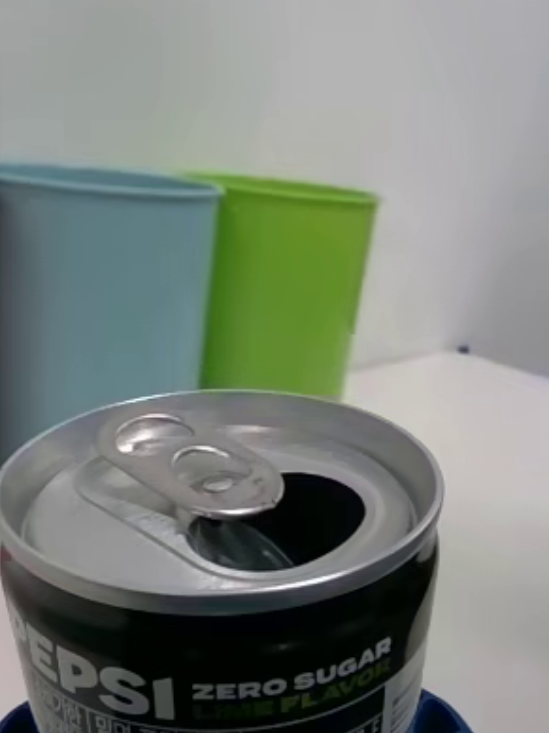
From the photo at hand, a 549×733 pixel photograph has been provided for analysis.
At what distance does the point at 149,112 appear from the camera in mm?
605

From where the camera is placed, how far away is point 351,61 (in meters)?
0.757

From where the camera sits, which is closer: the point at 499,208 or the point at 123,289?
the point at 123,289

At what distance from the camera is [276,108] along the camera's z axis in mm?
702

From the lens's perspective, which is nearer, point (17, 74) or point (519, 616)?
point (519, 616)

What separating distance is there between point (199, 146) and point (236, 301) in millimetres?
174

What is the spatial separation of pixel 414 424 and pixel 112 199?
0.457 m

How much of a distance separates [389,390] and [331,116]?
30.6 centimetres

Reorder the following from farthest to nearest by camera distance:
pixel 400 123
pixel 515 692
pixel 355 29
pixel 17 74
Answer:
pixel 400 123 > pixel 355 29 > pixel 17 74 > pixel 515 692

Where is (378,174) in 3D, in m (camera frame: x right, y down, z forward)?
(0.112, -0.205, 0.842)

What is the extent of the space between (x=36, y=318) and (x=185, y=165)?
0.264m

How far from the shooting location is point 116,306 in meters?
0.434

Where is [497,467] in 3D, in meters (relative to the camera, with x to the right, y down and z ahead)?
(0.206, 0.094, 0.691)

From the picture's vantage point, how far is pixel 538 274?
1.215 m

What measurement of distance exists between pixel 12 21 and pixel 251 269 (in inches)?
8.81

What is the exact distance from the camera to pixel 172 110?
0.619 meters

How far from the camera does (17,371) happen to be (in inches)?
17.52

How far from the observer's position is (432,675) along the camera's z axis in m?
0.390

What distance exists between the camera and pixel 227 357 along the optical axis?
1.852 ft

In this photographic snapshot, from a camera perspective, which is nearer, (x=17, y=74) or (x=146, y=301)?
(x=146, y=301)

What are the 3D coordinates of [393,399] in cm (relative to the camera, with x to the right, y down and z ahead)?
(13.4, 3.9, 84.8)

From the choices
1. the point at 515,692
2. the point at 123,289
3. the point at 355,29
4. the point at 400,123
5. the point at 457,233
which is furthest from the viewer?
the point at 457,233

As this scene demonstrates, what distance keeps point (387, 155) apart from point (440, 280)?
221mm
